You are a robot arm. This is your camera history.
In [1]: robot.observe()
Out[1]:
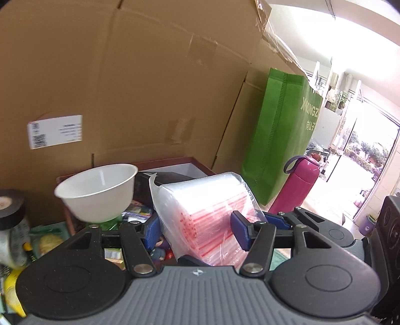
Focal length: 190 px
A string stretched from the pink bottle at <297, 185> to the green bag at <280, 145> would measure 12 centimetres.
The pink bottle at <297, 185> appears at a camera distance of 35 centimetres.
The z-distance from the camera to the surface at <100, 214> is 18 centimetres.
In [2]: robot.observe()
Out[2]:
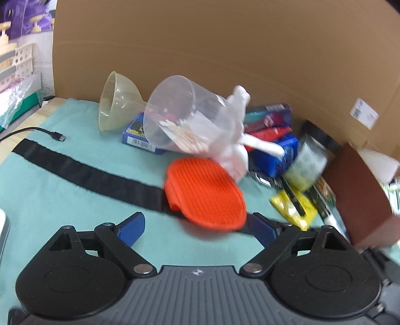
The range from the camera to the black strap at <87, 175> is 18 centimetres.
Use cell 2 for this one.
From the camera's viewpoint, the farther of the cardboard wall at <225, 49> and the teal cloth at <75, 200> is the cardboard wall.
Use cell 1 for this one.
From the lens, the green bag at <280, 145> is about 42 centimetres away.
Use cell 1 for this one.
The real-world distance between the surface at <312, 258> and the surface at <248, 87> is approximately 44 centimetres.
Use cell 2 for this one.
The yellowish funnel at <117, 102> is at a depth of 21 centimetres.
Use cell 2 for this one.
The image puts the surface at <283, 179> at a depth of 26 centimetres.
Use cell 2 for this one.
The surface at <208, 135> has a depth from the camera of 20 centimetres.
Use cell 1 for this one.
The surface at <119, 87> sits 22 centimetres from the camera.
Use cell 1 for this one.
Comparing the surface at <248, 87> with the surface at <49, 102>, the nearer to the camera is the surface at <49, 102>.
